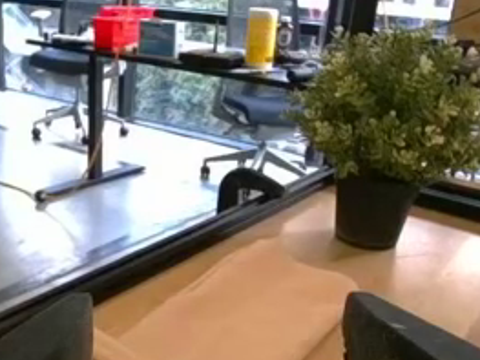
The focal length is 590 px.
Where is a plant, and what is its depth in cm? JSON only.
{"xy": [395, 121], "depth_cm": 53.0}
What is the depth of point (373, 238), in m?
0.600
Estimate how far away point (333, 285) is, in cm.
50.0
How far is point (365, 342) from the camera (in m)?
0.096
